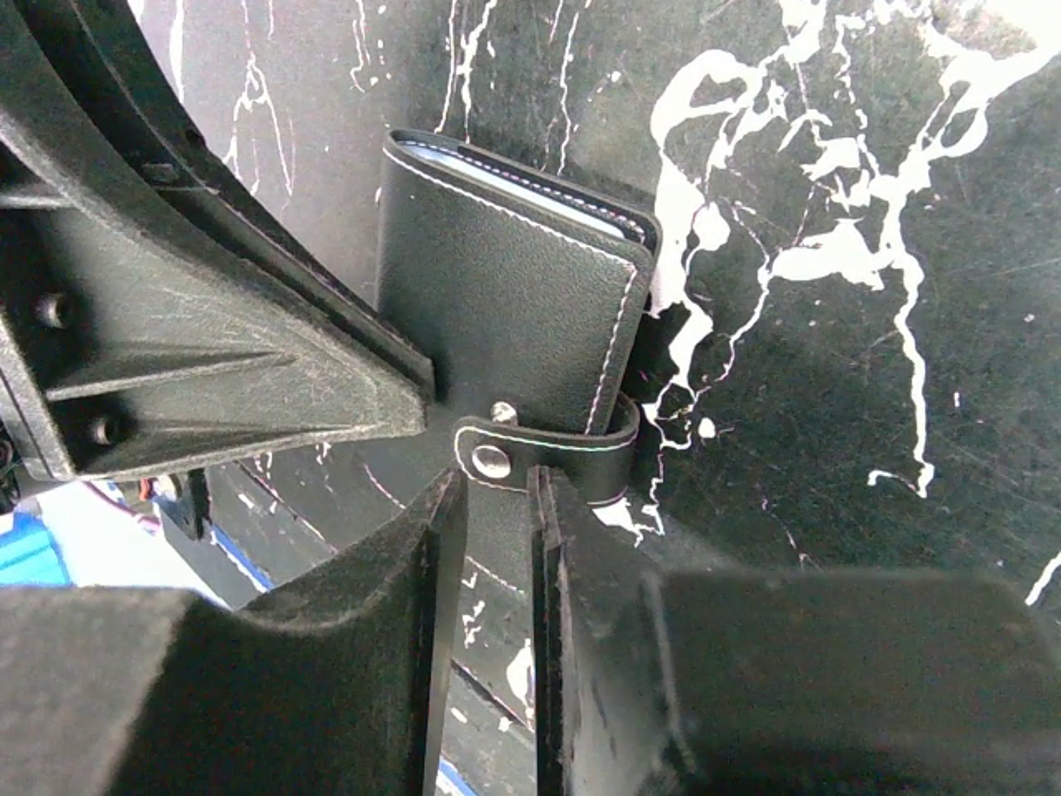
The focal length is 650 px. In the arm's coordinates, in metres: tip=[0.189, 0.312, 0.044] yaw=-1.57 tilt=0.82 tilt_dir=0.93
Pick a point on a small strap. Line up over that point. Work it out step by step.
Small strap: pixel (499, 455)
Spot straight below the gripper: (504, 473)
Error right in the image ≈ -0.001 m
Error up in the image ≈ 0.005 m
Image right, in the arm's axes = (cos(yaw), sin(yaw)) = (cos(-1.57), sin(-1.57)) = (0.001, -1.000)
Image up, in the arm's axes = (-sin(yaw), cos(yaw)) = (1.000, 0.001)
Move = error right × image right + error up × image up = -0.001 × (0.001, -1.000) + 0.005 × (1.000, 0.001) = (0.005, 0.001) m
Target = tip + move = (0.189, 0.312) + (0.005, 0.001) = (0.194, 0.313) m
Length of the move = √(0.005² + 0.001²) = 0.005 m
Lined up to begin with (within 0.02 m)? 0.005 < 0.02, so yes
